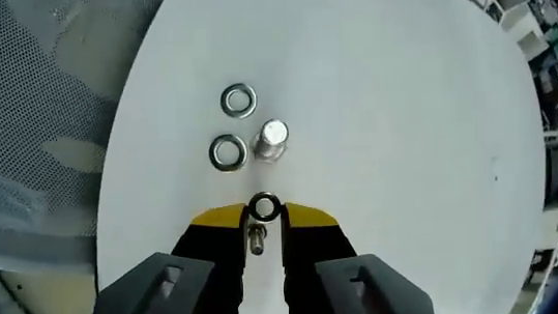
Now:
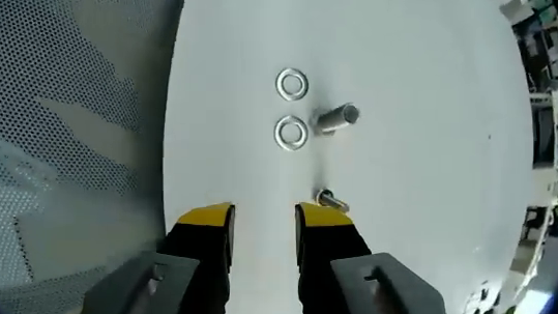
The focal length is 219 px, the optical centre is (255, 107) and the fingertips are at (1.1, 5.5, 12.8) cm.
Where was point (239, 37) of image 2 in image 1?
[195, 52]
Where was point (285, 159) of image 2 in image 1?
[219, 181]
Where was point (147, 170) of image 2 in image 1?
[93, 180]
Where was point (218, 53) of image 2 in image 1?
[171, 67]
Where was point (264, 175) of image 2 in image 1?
[193, 194]
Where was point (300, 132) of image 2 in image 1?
[239, 153]
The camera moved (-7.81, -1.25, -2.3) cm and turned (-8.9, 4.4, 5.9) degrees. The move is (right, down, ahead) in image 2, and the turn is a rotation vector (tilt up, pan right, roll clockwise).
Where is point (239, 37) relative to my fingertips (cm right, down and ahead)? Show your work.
Match in image 1: (195, 52)
Lens distortion: small
Without the rotation = (195, 52) rotated by (8.9, -4.4, -5.9) degrees = (165, 20)
Shift in x = 165 − 239 = -74 px
Pixels from centre = 165 − 255 = -90 px
Depth = (focal length × move right − pixels from centre × move ahead) ÷ shift = (219 × (-7.81) − (-90) × (-2.3)) ÷ (-74) = (-1710.39 − 207) ÷ (-74) = -1917.39 ÷ (-74) = 25.9 cm
Right of the camera ≈ -2.0 cm
Down from the camera ≈ -8.5 cm
From the fingertips = (right, down, depth) − fingertips = (-2.0, -8.5, 25.9) − (1.1, 5.5, 12.8) = (-3.1, -14.0, 13.1) cm
Between the fingers? no
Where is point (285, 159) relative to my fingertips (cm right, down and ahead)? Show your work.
Match in image 1: (219, 181)
Lens distortion: small
Without the rotation = (219, 181) rotated by (8.9, -4.4, -5.9) degrees = (209, 150)
Shift in x = 209 − 285 = -76 px
Pixels from centre = 209 − 255 = -46 px
Depth = (focal length × move right − pixels from centre × move ahead) ÷ shift = (219 × (-7.81) − (-46) × (-2.3)) ÷ (-76) = (-1710.39 − 105.8) ÷ (-76) = -1816.19 ÷ (-76) = 23.9 cm
Right of the camera = (x − centre x) × depth ÷ focal length = (285 − 255) × 23.9 ÷ 219 = 3.3 cm
Down from the camera = (y − centre y) × depth ÷ focal length = (159 − 107) × 23.9 ÷ 219 = 5.7 cm
From the fingertips = (right, down, depth) − fingertips = (3.3, 5.7, 23.9) − (1.1, 5.5, 12.8) = (2.2, 0.2, 11.1) cm
Between the fingers? no
